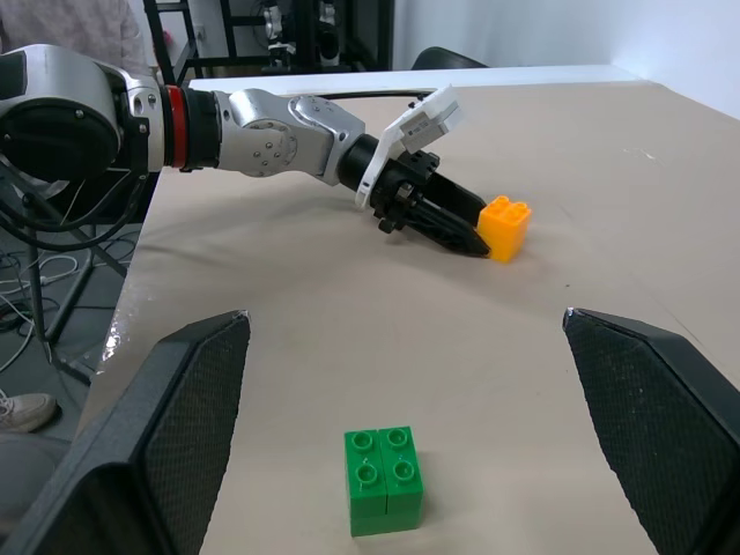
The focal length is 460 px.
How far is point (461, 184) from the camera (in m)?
0.454
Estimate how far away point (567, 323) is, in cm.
10.1
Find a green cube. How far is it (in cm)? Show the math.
Location: (384, 478)
Edge pixels: (380, 429), (389, 532)
Apparent size = sqrt((389 - 380)**2 + (532 - 429)**2) = 103 px
True size ~ 4.6 cm
Distance = focal length * true size / apparent size = 460 * 4.6 / 103 = 20.5 cm
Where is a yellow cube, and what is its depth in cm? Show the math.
Location: (505, 229)
Edge pixels: (492, 259), (509, 200)
Apparent size = sqrt((509 - 492)**2 + (259 - 200)**2) = 61 px
True size ~ 5.0 cm
Distance = focal length * true size / apparent size = 460 * 5.0 / 61 = 37.7 cm
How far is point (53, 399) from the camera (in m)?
1.043
